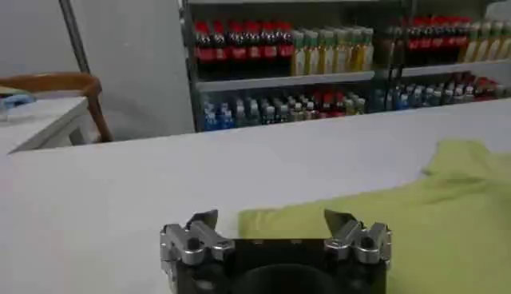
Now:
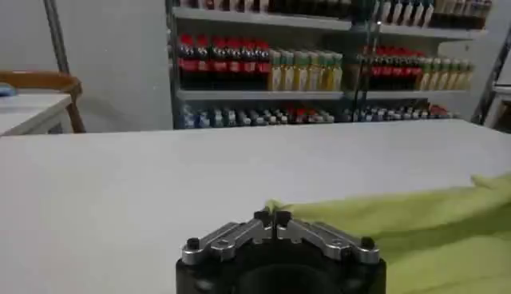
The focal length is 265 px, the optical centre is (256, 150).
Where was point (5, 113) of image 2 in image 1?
[20, 124]
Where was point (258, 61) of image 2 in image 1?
[279, 44]
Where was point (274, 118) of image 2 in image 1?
[299, 105]
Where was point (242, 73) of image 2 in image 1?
[263, 59]
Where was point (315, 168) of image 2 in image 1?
[361, 175]
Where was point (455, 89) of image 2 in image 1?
[507, 57]
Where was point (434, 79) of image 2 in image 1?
[482, 48]
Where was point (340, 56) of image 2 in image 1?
[371, 31]
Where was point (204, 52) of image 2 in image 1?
[222, 39]
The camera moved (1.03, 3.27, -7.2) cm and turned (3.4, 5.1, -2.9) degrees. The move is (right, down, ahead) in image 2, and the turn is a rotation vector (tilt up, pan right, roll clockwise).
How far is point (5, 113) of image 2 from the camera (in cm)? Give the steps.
In image 1: (20, 124)
Lens distortion: small
Without the rotation = (20, 124) rotated by (-3.4, -5.1, 2.9) degrees = (-23, 125)
Disparity in x = -23 - 5 = -28 px
Pixels from centre = -23 - 256 = -279 px
Depth = (focal length · move right - pixels from centre · move ahead) / disparity = (265 · 1.03 - (-279) · (-7.2)) / (-28) = (272.95 - 2008.8) / (-28) = -1735.85 / (-28) = 62.0 cm
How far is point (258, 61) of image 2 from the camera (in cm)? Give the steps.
In image 1: (279, 44)
Lens distortion: small
Without the rotation = (279, 44) rotated by (-3.4, -5.1, 2.9) degrees = (260, 63)
Disparity in x = 260 - 258 = 2 px, too small to triangulate
Depth ≈ 129.8 cm
